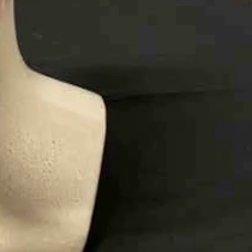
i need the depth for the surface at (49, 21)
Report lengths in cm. Roughly 64.7 centimeters from the viewpoint.
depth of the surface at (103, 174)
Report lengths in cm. Roughly 42.3 centimeters from the viewpoint.
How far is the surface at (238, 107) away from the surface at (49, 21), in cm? Around 27.0 centimeters, point to point.
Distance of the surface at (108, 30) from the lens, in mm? It's roughly 629 millimeters from the lens.
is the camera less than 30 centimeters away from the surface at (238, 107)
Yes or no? No.
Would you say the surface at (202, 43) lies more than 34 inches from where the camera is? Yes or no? No.
